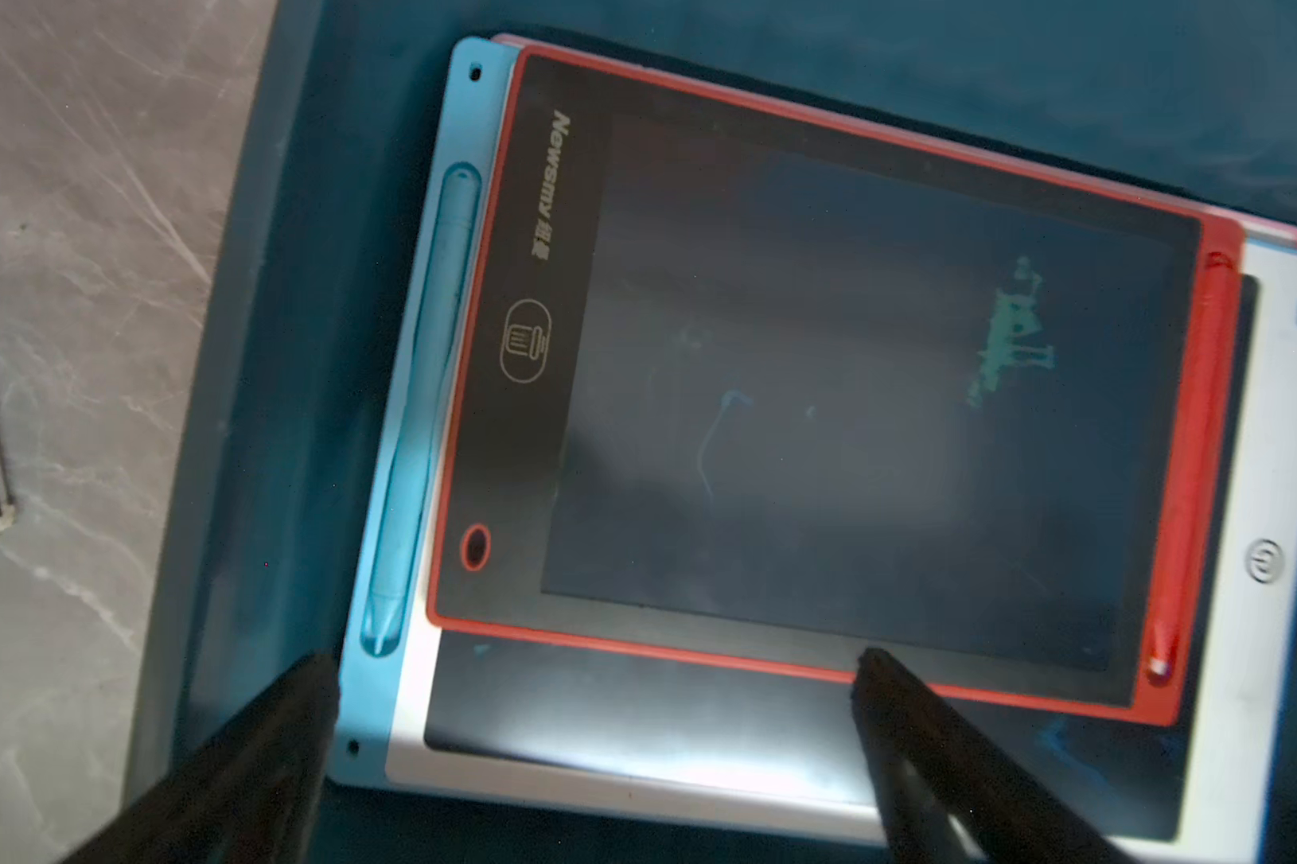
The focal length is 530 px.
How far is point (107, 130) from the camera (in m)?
0.155
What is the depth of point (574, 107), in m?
0.144
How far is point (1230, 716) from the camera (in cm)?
16.9
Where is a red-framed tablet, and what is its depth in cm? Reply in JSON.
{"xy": [844, 381], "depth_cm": 15.2}
